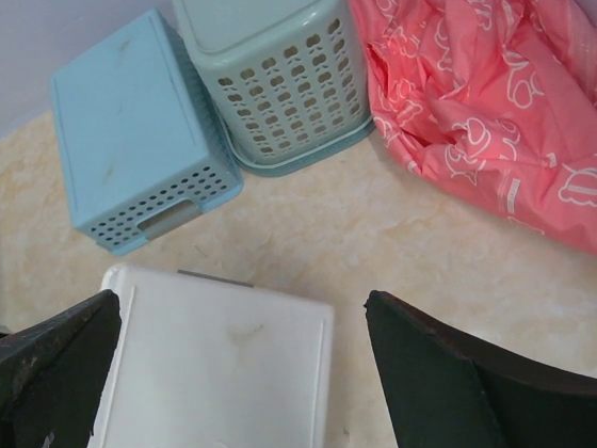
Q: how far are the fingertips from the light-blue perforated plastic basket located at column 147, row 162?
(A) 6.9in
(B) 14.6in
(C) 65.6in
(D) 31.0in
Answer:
B
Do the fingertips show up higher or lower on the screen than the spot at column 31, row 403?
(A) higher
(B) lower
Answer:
A
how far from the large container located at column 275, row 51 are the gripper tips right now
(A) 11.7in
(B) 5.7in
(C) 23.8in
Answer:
A
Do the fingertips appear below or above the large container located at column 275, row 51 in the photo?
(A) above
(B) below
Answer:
B
